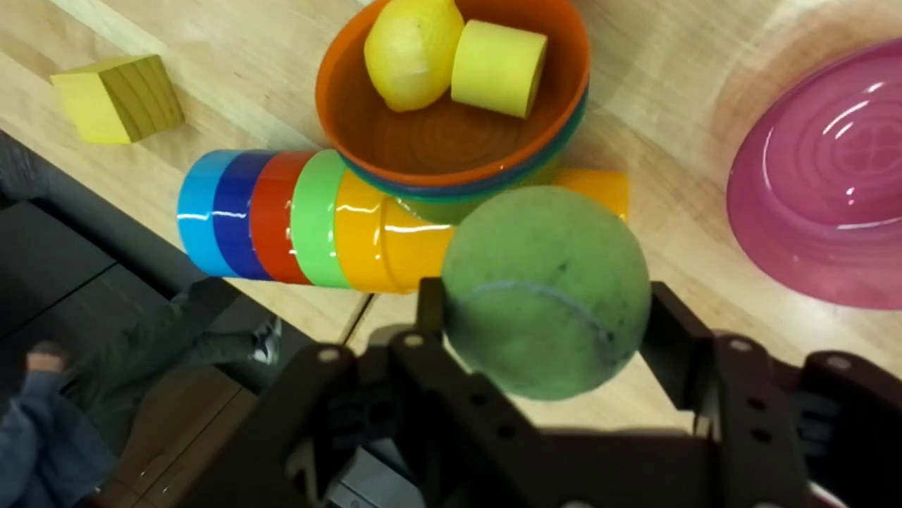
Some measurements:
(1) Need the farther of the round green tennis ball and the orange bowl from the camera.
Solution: The orange bowl.
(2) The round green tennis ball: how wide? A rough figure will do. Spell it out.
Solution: Five centimetres.
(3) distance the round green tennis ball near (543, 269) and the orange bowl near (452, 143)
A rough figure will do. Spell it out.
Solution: Twelve centimetres.
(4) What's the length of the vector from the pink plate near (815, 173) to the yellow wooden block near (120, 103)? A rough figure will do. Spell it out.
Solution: Forty-two centimetres.
